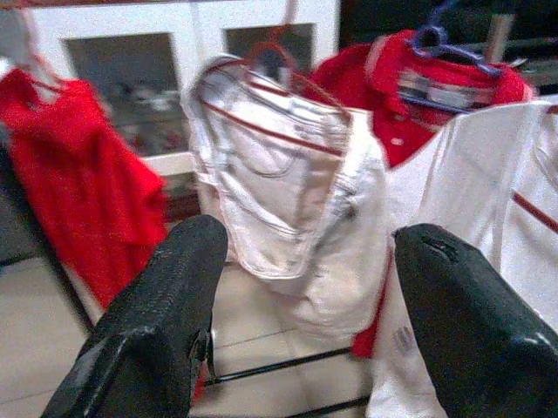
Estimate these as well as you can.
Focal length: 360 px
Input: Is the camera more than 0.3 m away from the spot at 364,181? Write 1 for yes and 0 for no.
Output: 1
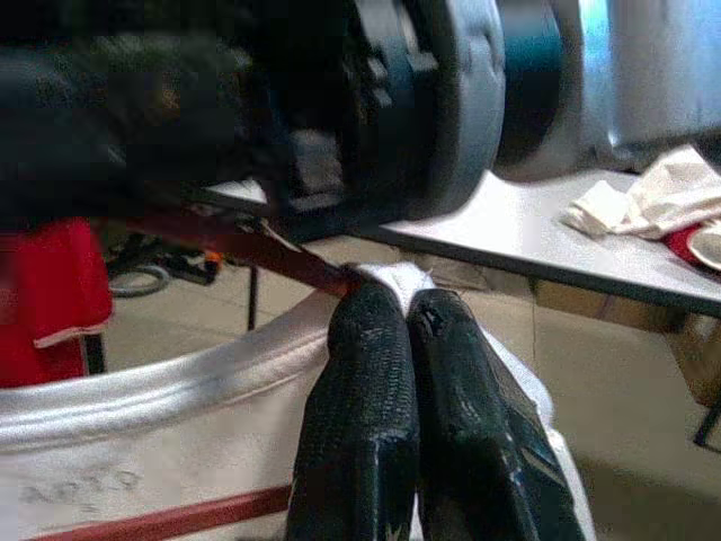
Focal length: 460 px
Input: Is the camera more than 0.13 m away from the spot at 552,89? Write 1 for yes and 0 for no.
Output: 0
